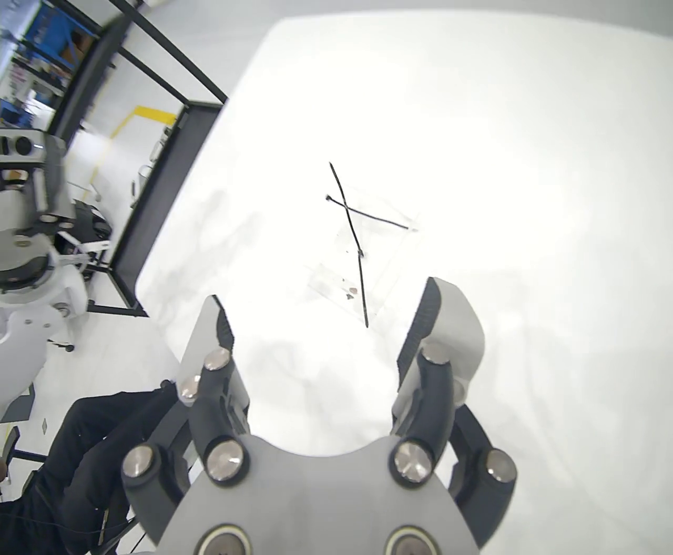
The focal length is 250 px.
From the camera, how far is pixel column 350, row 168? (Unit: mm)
about 319 mm

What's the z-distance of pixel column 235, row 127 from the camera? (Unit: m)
about 0.453 m

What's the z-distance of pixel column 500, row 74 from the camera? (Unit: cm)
about 25.3 cm

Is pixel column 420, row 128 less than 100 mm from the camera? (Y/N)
N

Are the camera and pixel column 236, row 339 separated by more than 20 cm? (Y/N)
Y

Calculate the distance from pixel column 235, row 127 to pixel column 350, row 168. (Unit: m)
about 0.270 m

